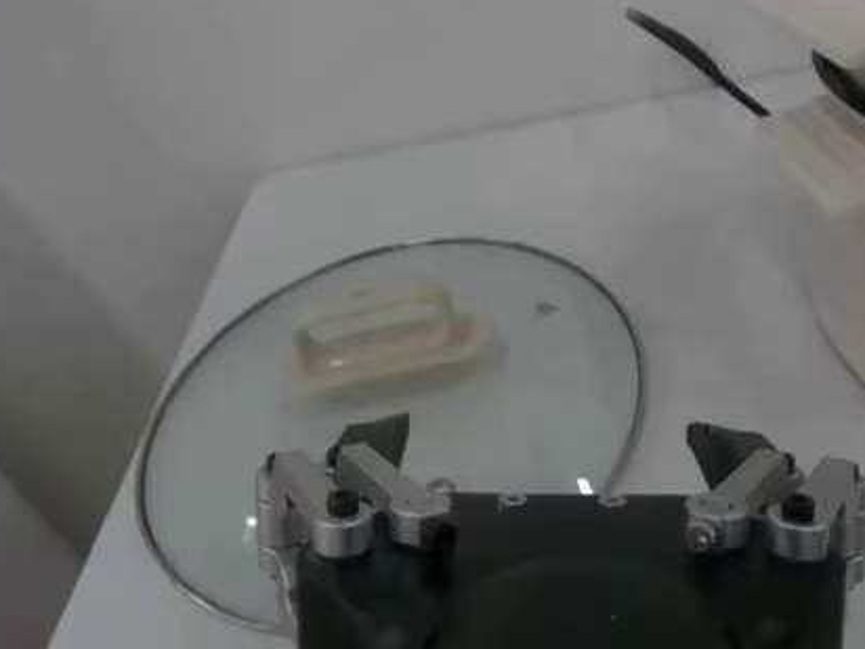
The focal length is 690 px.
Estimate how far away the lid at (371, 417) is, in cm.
37.2
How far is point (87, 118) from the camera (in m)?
0.603
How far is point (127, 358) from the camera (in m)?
0.749
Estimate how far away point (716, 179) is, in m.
0.533
